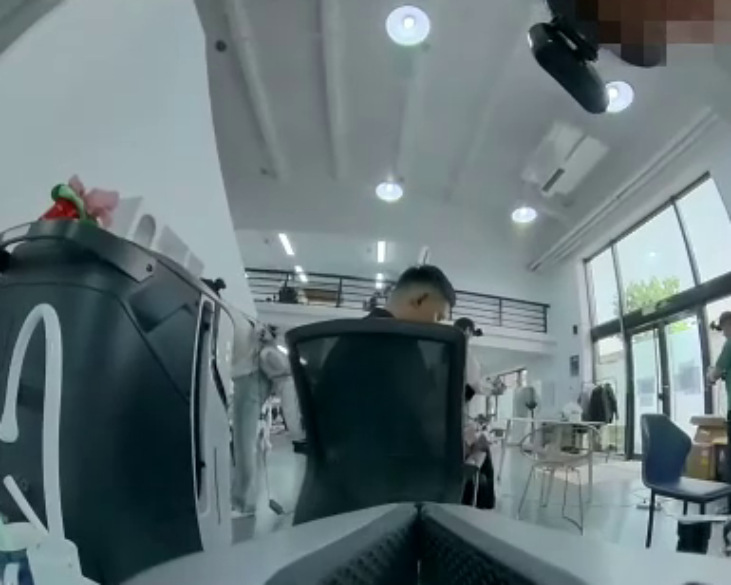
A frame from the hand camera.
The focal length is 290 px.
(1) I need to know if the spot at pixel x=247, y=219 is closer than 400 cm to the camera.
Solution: No
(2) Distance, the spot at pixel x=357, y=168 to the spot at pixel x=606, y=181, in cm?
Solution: 514.1 cm
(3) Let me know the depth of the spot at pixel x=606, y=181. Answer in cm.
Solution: 446.7 cm
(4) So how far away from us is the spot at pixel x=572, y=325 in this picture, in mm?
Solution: 5386 mm
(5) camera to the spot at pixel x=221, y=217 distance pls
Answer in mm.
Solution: 3269 mm
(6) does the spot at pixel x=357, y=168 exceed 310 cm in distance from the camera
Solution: Yes
